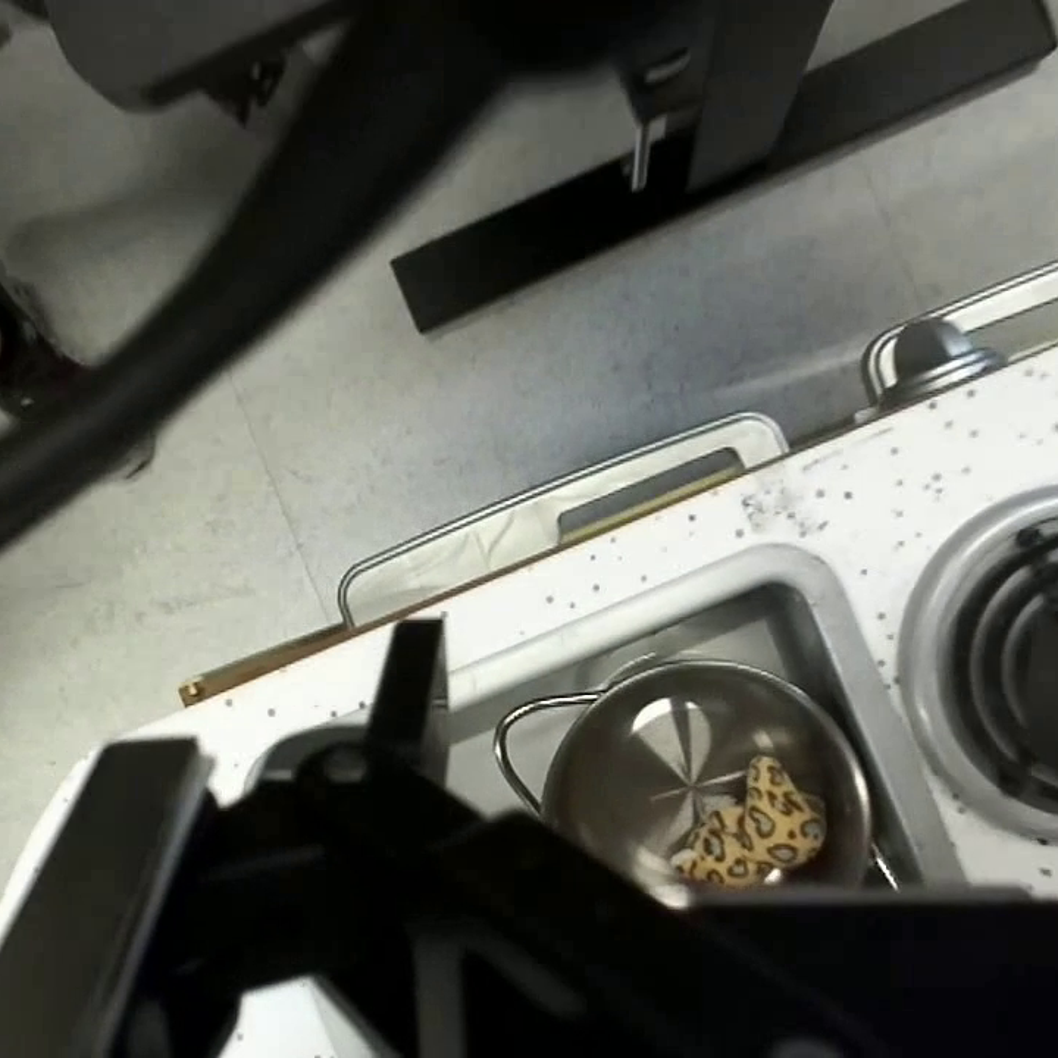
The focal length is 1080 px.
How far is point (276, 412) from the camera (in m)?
0.979
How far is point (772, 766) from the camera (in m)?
0.415
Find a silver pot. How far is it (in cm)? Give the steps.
Pixel: (669, 732)
Edge pixels: (503, 772), (861, 772)
Size in the image = 861 − 503 = 358 px
Real size ≈ 14.1 cm
Distance = focal length × real size / size in the image = 1080 × 14.1 / 358 = 42.5 cm
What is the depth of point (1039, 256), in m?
0.934
